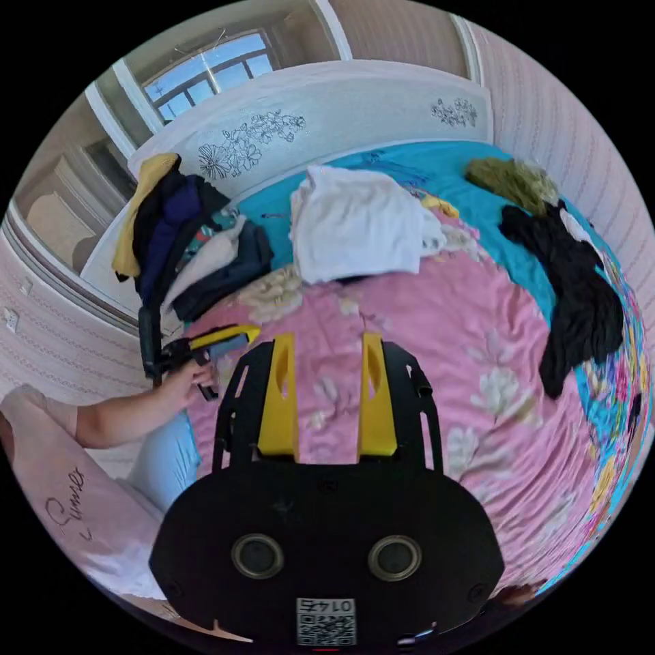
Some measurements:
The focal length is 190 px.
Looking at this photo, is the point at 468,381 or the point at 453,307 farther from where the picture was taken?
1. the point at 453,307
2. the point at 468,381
1
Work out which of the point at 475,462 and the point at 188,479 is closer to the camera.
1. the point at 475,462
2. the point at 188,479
1
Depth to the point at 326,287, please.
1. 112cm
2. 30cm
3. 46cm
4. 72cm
3
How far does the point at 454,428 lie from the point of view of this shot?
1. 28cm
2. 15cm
1
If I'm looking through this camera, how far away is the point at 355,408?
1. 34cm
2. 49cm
1
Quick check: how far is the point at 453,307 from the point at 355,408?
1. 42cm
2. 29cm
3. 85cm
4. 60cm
2
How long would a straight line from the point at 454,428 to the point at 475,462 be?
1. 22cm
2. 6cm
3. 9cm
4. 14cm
3
